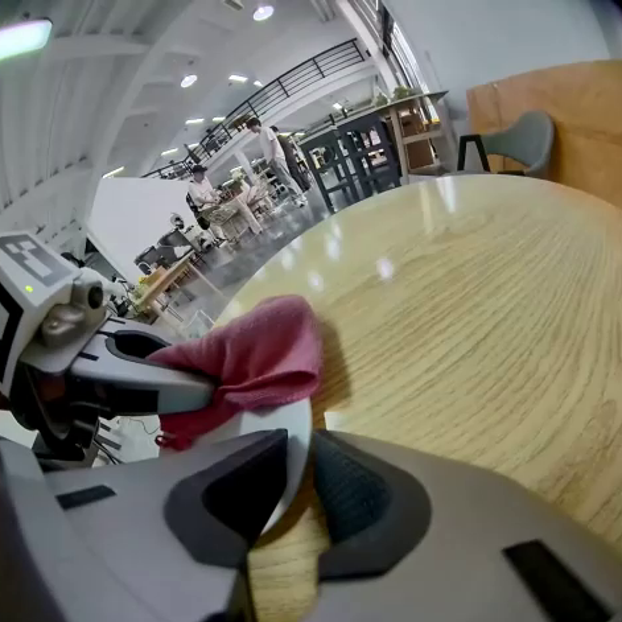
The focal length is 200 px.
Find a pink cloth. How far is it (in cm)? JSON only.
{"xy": [263, 358], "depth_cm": 13.9}
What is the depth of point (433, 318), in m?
0.117
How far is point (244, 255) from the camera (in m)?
2.826
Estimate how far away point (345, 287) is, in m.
0.182
